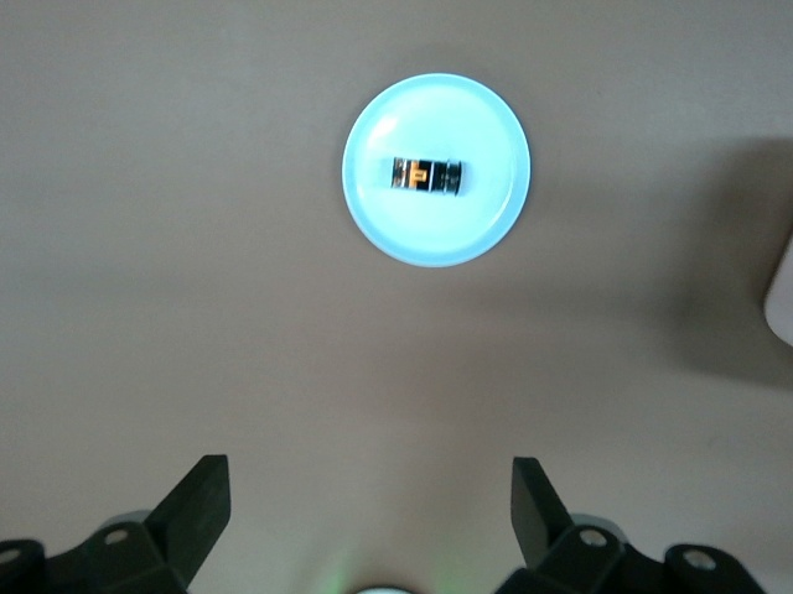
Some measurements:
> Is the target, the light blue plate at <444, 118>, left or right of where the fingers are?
right
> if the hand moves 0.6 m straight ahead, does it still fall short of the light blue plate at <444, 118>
no
